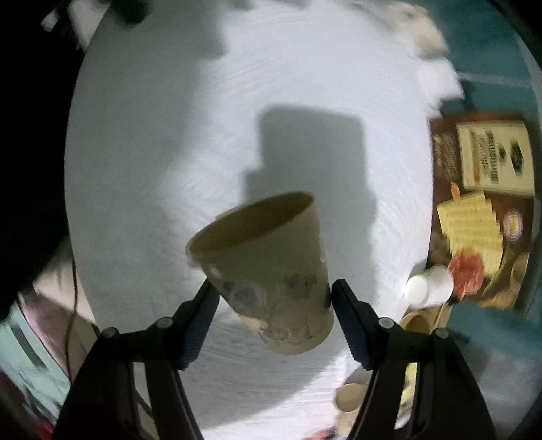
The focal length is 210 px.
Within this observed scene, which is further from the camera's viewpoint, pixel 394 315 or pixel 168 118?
pixel 394 315

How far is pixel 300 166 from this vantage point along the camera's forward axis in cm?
16.3

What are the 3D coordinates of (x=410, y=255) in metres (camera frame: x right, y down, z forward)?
(0.212, 0.044, 0.272)

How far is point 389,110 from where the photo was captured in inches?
8.38

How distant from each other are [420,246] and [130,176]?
39.2 centimetres

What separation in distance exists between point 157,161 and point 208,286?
0.283 ft

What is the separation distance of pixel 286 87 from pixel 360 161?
104mm

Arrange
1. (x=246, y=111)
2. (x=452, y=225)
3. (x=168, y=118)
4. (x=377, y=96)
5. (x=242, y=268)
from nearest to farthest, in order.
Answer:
(x=242, y=268), (x=168, y=118), (x=246, y=111), (x=377, y=96), (x=452, y=225)

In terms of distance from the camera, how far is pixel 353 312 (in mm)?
82

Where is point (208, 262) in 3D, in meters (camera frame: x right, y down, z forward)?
(-0.025, 0.013, 0.076)

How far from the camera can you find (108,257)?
0.351 feet

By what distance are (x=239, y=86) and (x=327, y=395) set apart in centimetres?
39.3

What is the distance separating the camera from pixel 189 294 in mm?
136

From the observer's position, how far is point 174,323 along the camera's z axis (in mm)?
69

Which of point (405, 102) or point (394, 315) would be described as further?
point (394, 315)

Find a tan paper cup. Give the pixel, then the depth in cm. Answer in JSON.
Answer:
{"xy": [271, 267], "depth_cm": 7.6}

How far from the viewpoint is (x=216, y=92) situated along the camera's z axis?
124 mm

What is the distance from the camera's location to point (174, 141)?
0.119m
